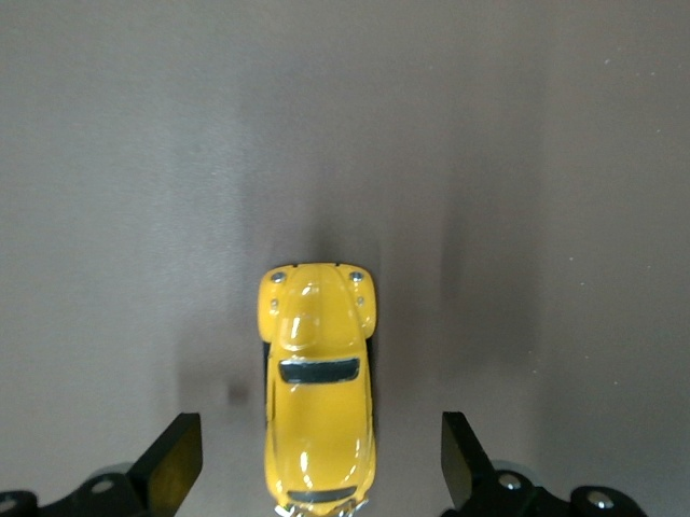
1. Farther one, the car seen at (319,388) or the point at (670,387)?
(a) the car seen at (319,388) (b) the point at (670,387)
(b) the point at (670,387)
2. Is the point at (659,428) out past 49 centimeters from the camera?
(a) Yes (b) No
(b) No
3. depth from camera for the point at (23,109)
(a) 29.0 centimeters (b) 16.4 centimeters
(b) 16.4 centimeters
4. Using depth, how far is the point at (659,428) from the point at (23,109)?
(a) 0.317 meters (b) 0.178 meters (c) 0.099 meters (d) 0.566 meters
(a) 0.317 meters
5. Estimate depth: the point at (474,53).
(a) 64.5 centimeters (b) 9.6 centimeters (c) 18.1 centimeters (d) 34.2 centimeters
(c) 18.1 centimeters
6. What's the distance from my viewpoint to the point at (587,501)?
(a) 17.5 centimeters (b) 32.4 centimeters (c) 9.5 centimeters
(c) 9.5 centimeters
